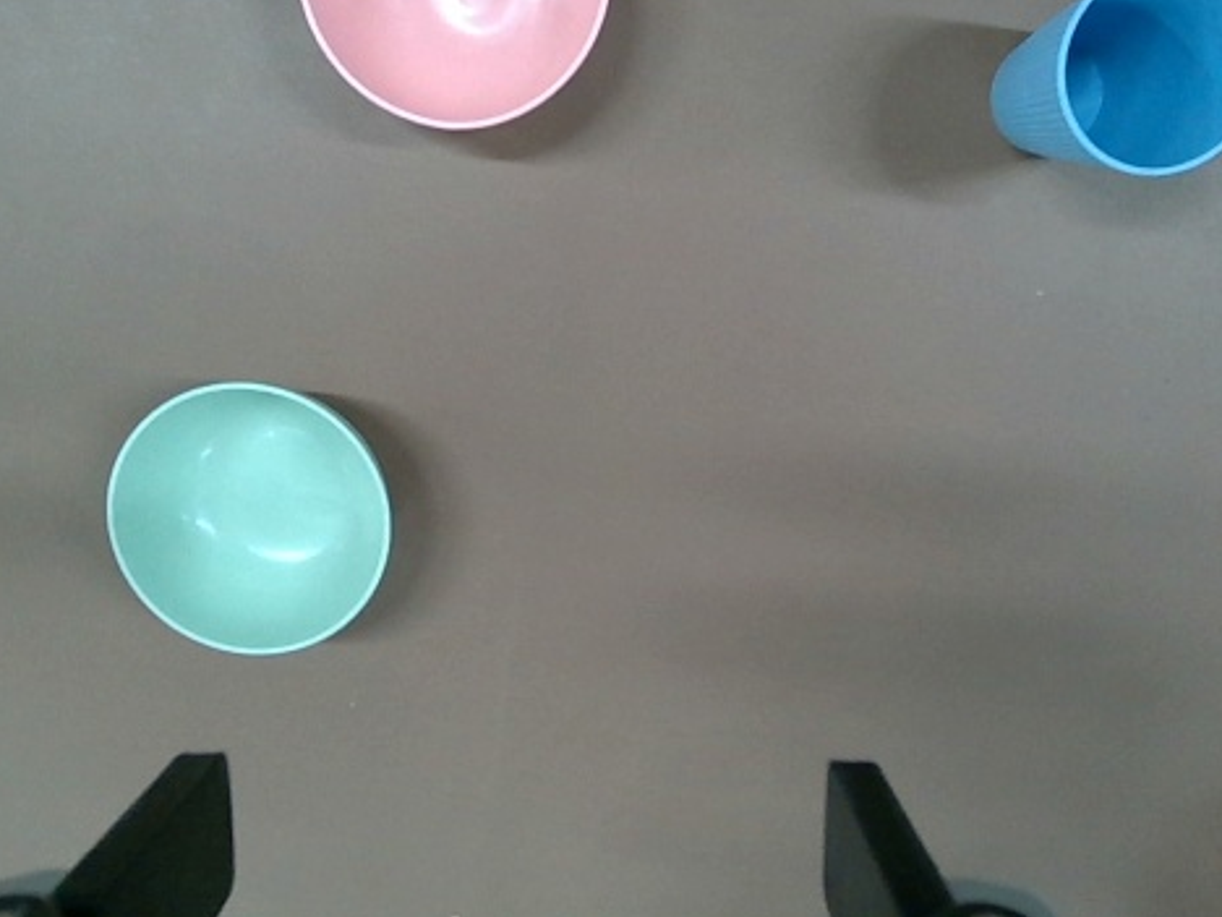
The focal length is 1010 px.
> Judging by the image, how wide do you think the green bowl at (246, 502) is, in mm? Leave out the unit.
133
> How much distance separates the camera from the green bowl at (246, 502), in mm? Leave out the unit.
526
